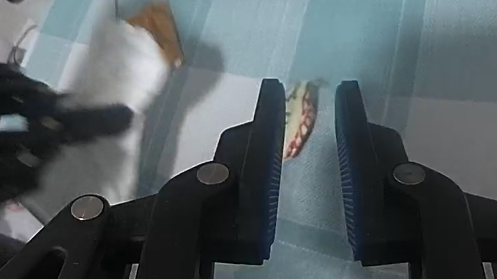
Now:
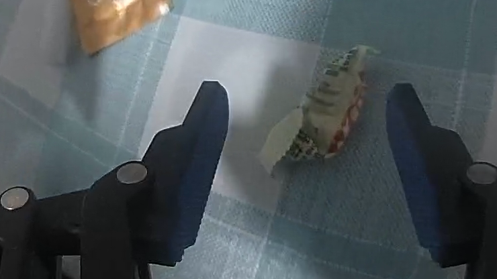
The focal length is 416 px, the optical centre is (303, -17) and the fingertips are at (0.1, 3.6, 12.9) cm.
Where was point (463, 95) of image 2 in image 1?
[388, 115]
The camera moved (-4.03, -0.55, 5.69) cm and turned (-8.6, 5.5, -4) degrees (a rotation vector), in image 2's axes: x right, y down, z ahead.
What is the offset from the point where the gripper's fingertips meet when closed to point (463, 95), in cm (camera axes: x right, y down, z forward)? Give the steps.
Match in image 1: (388, 115)
Lens distortion: large, but it has little effect on this depth
Corrected for the turn = (388, 115) rotated by (8.6, -5.5, 4) degrees = (338, 52)
Parallax in x = 338 − 463 = -125 px
Pixels from centre = 338 − 303 = 35 px
Depth = (focal length × move right − pixels from centre × move ahead) / parallax = (416 × (-4.03) − 35 × 5.69) / (-125) = (-1676.48 − 199.15) / (-125) = -1875.63 / (-125) = 15.0 cm
Right of the camera ≈ 6.2 cm
Down from the camera ≈ 4.4 cm
Offset = (right, down, depth) − fingertips = (6.2, 4.4, 15.0) − (0.1, 3.6, 12.9) = (6.1, 0.8, 2.1) cm
If I closed now, would that point be between the fingertips? no
